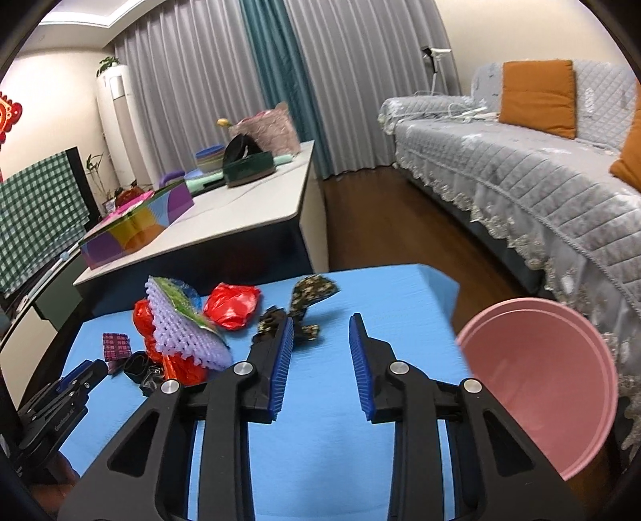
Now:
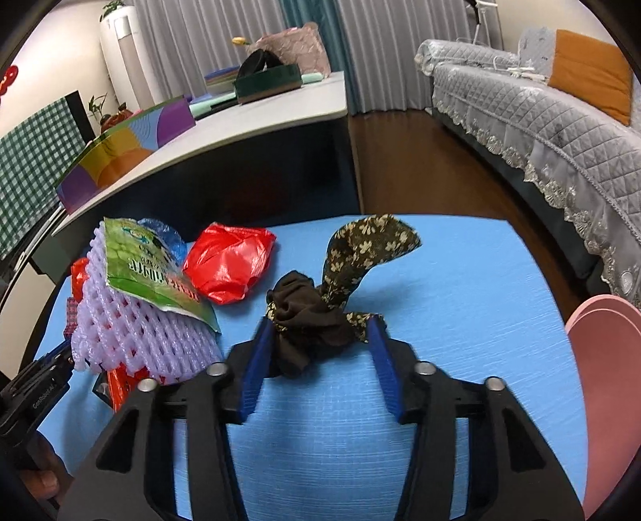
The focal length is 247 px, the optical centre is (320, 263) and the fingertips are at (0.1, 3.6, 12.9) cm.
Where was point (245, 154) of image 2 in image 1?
[239, 240]
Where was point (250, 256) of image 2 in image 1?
[246, 302]
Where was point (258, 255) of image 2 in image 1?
[251, 301]
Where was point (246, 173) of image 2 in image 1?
[240, 252]
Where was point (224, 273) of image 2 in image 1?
[231, 311]
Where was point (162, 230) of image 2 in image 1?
[183, 287]
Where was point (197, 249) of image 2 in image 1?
[212, 299]
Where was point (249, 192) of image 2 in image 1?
[242, 263]
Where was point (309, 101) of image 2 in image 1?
[279, 191]
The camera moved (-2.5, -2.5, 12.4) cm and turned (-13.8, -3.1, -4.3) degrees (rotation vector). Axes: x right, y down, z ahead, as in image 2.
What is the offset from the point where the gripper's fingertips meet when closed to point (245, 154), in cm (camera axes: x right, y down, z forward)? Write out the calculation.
In image 1: (239, 240)
Lens distortion: too large to triangulate
Depth ≈ 17.2 cm
Right of the camera ≈ -5.8 cm
Down from the camera ≈ -8.5 cm
From the fingertips = (right, down, depth) - fingertips = (-5.8, -8.5, 17.2) - (0.1, 3.6, 12.9) = (-5.9, -12.1, 4.3) cm
Would closing now pinch that exact spot? no
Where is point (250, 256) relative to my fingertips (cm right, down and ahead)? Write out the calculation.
In image 1: (246, 302)
Lens distortion: too large to triangulate
Depth ≈ 17.4 cm
Right of the camera ≈ -5.1 cm
Down from the camera ≈ -0.5 cm
From the fingertips = (right, down, depth) - fingertips = (-5.1, -0.5, 17.4) - (0.1, 3.6, 12.9) = (-5.2, -4.1, 4.5) cm
Would closing now pinch that exact spot? no
